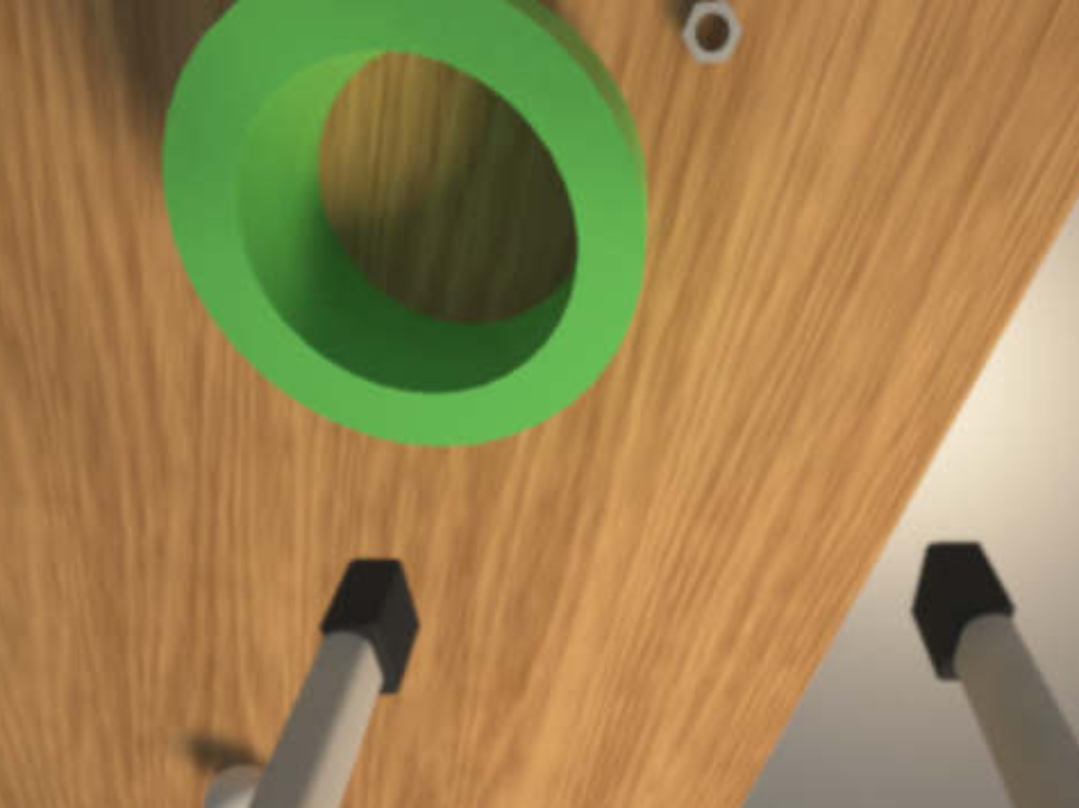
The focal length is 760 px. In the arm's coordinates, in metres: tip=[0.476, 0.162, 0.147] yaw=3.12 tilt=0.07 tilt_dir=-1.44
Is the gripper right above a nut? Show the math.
Nut: pixel (730, 39)
Going straight down, the gripper lands at: (658, 322)
Gap right in the image ~ 0.019 m
Gap up in the image ~ 0.075 m
Image right, in the arm's axes = (cos(yaw), sin(yaw)) = (cos(3.12), sin(3.12)) = (-1.000, 0.022)
Image up, in the arm's axes = (-sin(yaw), cos(yaw)) = (-0.022, -1.000)
Move = gap right * image right + gap up * image up = 0.019 * (-1.000, 0.022) + 0.075 * (-0.022, -1.000) = (-0.021, -0.075) m
New position = tip + move = (0.476, 0.162) + (-0.021, -0.075) = (0.455, 0.087) m
Length of the move = sqrt((-0.021)**2 + (-0.075)**2) = 0.078 m
Lined up (within 0.02 m)? 0.078 >= 0.02, so no
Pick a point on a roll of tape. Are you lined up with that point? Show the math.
Roll of tape: pixel (289, 241)
Going straight down, the gripper lands at: (658, 322)
Gap right in the image ~ -0.093 m
Gap up in the image ~ 0.035 m
Image right, in the arm's axes = (cos(yaw), sin(yaw)) = (cos(3.12), sin(3.12)) = (-1.000, 0.022)
Image up, in the arm's axes = (-sin(yaw), cos(yaw)) = (-0.022, -1.000)
Move = gap right * image right + gap up * image up = -0.093 * (-1.000, 0.022) + 0.035 * (-0.022, -1.000) = (0.092, -0.037) m
New position = tip + move = (0.476, 0.162) + (0.092, -0.037) = (0.568, 0.125) m
Length of the move = sqrt(0.092**2 + (-0.037)**2) = 0.099 m
Lined up (within 0.02 m)? 0.099 >= 0.02, so no
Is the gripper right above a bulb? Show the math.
Bulb: pixel (230, 797)
Going straight down, the gripper lands at: (658, 322)
Gap right in the image ~ -0.184 m
Gap up in the image ~ -0.195 m
Image right, in the arm's axes = (cos(yaw), sin(yaw)) = (cos(3.12), sin(3.12)) = (-1.000, 0.022)
Image up, in the arm's axes = (-sin(yaw), cos(yaw)) = (-0.022, -1.000)
Move = gap right * image right + gap up * image up = -0.184 * (-1.000, 0.022) + (-0.195) * (-0.022, -1.000) = (0.188, 0.191) m
New position = tip + move = (0.476, 0.162) + (0.188, 0.191) = (0.664, 0.353) m
Length of the move = sqrt(0.188**2 + 0.191**2) = 0.268 m
Lined up (within 0.02 m)? 0.268 >= 0.02, so no
